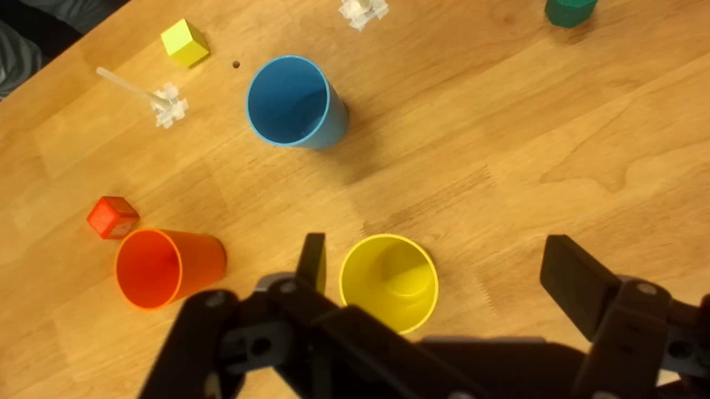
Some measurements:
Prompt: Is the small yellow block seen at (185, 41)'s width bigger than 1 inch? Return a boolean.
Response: True

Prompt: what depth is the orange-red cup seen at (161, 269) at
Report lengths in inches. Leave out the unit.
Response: 17

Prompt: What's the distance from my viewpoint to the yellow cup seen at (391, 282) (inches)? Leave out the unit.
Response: 16

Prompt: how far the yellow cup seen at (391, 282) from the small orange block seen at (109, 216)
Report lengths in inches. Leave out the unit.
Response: 13

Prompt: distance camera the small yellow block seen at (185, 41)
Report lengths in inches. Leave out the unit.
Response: 17

